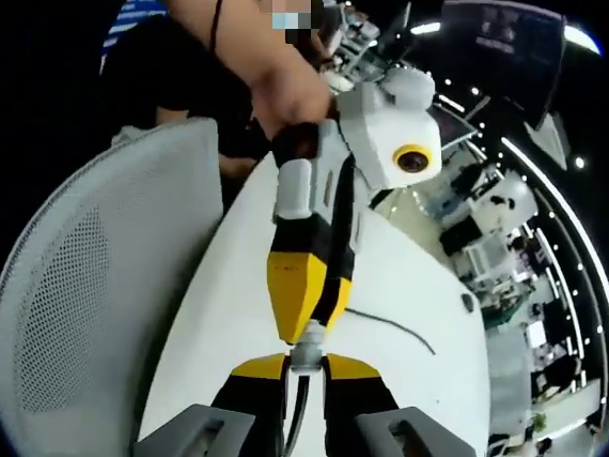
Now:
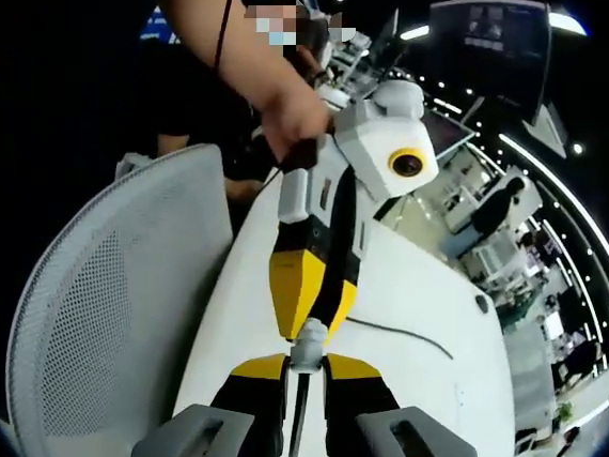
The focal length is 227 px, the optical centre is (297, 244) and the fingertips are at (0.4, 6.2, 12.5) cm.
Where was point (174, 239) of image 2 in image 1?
[162, 212]
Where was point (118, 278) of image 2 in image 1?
[100, 252]
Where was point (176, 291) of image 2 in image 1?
[159, 266]
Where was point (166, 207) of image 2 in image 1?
[155, 180]
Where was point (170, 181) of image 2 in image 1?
[162, 153]
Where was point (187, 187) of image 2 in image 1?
[180, 161]
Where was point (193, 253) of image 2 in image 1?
[181, 228]
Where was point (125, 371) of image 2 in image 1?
[102, 347]
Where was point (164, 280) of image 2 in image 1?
[147, 254]
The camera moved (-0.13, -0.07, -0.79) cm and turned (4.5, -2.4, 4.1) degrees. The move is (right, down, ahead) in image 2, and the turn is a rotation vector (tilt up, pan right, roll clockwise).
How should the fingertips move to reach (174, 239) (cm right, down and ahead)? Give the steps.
Match in image 1: (162, 212)
Lens distortion: too large to triangulate
Depth ≈ 24.2 cm
Right of the camera ≈ -14.6 cm
Down from the camera ≈ -0.7 cm
From the fingertips = (right, down, depth) − fingertips = (-14.6, -0.7, 24.2) − (0.4, 6.2, 12.5) = (-15.0, -6.9, 11.7) cm
Between the fingers? no
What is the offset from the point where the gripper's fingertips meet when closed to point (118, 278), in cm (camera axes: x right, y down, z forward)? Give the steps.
Match in image 1: (100, 252)
Lens distortion: too large to triangulate
Depth ≈ 16.5 cm
Right of the camera ≈ -17.2 cm
Down from the camera ≈ 3.2 cm
From the fingertips = (right, down, depth) − fingertips = (-17.2, 3.2, 16.5) − (0.4, 6.2, 12.5) = (-17.6, -3.0, 4.0) cm
Between the fingers? no
